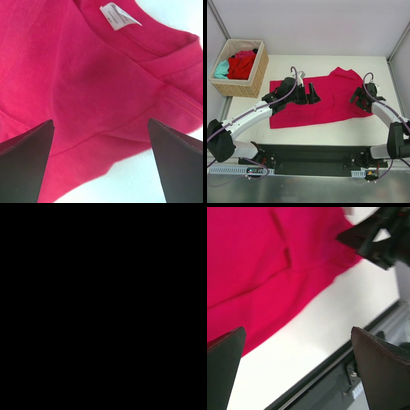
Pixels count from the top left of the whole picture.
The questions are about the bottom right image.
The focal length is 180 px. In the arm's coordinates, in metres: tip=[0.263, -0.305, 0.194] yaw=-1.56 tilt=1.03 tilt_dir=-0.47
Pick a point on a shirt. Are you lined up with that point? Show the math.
Shirt: pixel (220, 261)
Going straight down, the gripper lands at: (232, 318)
Error right in the image ≈ -0.019 m
Error up in the image ≈ 0.089 m
Image right, in the arm's axes = (cos(yaw), sin(yaw)) = (cos(-1.56), sin(-1.56)) = (0.011, -1.000)
Image up, in the arm's axes = (-sin(yaw), cos(yaw)) = (1.000, 0.011)
Move = error right × image right + error up × image up = -0.019 × (0.011, -1.000) + 0.089 × (1.000, 0.011) = (0.089, 0.020) m
Target = tip + move = (0.263, -0.305) + (0.089, 0.020) = (0.352, -0.285) m
Length of the move = √(0.089² + 0.020²) = 0.091 m
Lined up (within 0.02 m)? 0.091 ≥ 0.02, so no
